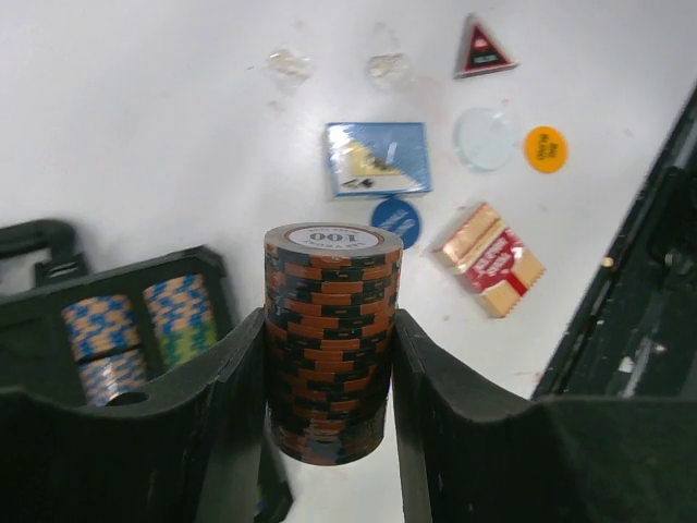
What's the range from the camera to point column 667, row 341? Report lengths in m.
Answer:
0.456
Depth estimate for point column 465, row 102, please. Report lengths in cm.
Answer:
42.3
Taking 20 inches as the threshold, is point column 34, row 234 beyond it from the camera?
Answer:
No.
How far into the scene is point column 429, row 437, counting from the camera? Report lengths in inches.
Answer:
3.0
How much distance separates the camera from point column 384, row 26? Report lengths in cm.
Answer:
40.9
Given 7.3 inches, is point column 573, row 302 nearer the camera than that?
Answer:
No.
